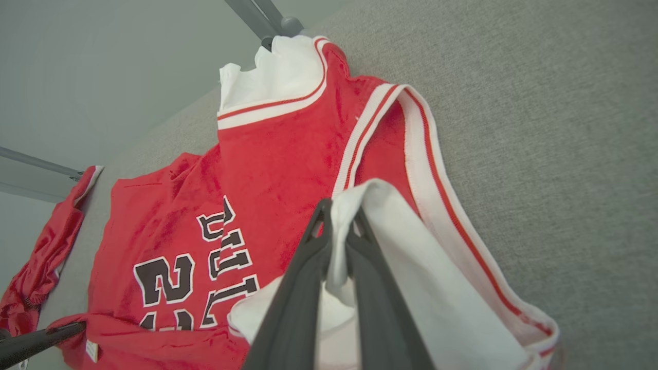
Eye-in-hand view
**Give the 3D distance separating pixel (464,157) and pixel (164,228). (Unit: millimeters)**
roughly 261 millimeters

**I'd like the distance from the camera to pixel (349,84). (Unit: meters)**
roughly 0.175 meters

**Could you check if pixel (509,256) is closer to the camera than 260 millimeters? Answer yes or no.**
yes

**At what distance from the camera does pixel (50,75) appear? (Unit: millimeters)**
roughly 579 millimeters

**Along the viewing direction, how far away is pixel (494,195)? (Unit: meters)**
roughly 0.132 meters

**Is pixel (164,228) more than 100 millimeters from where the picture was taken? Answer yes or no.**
yes

